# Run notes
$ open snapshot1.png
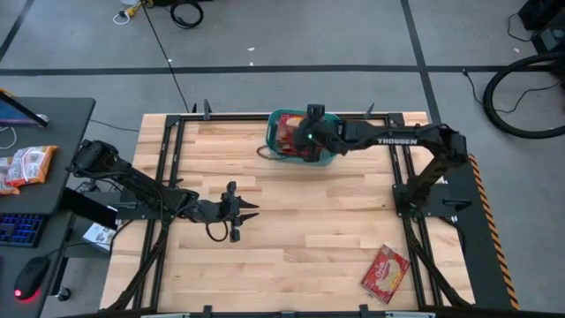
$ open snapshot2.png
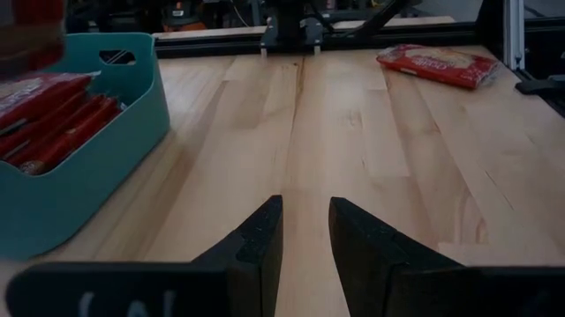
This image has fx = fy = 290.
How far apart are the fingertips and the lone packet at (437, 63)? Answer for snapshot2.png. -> Roughly 17.6in.
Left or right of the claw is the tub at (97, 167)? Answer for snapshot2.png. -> Pretty sure it's left.
